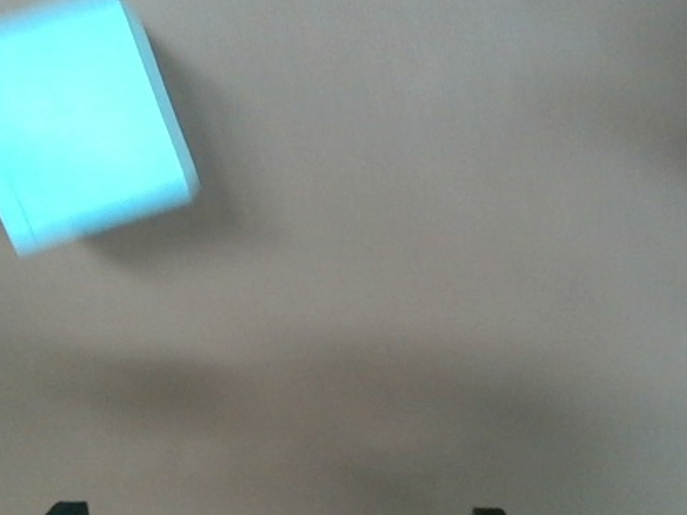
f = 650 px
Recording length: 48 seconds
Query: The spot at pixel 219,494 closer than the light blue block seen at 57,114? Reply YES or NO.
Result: NO
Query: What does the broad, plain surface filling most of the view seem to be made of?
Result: It looks like a smooth, matte material, but exactly what it is isn't clear.
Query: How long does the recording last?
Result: 48 seconds
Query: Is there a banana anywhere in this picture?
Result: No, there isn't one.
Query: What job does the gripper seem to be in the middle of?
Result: Perhaps moving toward or away from an object
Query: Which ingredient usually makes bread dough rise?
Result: Yeast
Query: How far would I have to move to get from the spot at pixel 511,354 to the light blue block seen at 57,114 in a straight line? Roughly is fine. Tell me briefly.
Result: ~21 centimeters
